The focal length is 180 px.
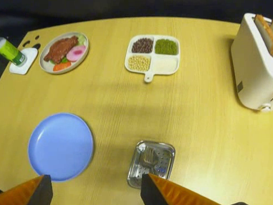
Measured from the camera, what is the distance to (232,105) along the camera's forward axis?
0.417 m

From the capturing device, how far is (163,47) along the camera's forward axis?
20.80 inches

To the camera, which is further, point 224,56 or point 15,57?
point 15,57

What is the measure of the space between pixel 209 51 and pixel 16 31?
3.135 ft

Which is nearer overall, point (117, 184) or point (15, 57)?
point (117, 184)

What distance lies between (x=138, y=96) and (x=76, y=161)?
0.252 meters

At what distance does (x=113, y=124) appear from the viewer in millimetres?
457

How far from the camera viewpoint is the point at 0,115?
1.795 ft

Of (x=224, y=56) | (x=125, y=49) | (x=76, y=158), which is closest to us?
(x=76, y=158)

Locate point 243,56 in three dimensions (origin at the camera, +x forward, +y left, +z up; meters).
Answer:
(0.375, -0.266, 0.126)

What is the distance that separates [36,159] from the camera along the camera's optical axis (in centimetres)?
43.6

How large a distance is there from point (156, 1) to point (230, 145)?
60.5cm

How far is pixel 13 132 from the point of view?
500 millimetres

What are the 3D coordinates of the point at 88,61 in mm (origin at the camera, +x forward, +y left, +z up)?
(578, 156, 156)

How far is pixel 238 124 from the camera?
393mm

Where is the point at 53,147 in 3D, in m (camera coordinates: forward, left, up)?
(0.450, 0.224, -0.141)

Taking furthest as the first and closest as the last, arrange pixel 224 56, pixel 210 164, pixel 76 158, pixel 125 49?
pixel 125 49 > pixel 224 56 > pixel 76 158 > pixel 210 164

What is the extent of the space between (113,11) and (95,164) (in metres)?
0.659

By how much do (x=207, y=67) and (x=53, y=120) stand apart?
47.1cm

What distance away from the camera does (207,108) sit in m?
0.427

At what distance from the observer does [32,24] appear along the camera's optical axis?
742mm

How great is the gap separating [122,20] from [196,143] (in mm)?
572

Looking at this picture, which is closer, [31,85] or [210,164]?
[210,164]
